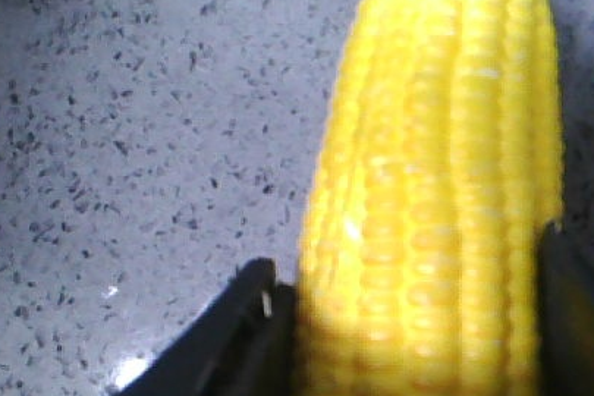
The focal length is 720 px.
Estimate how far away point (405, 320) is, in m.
0.098
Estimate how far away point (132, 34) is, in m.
0.179
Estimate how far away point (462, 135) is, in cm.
11.3
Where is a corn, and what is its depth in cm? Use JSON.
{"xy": [434, 198], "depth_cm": 10.7}
